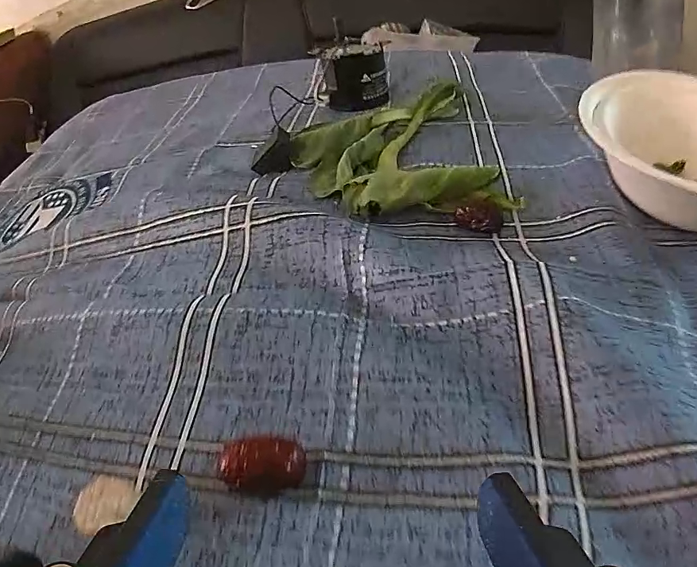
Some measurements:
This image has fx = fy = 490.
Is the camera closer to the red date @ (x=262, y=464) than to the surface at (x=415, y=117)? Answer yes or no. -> Yes.
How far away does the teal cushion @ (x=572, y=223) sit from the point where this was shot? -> Can't see any teal cushion.
